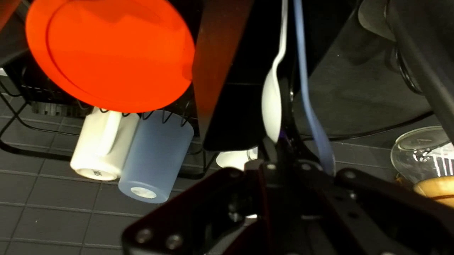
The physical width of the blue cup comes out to 7.6cm.
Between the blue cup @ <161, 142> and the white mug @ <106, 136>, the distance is 7.2cm.
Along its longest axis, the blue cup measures 13.3cm.
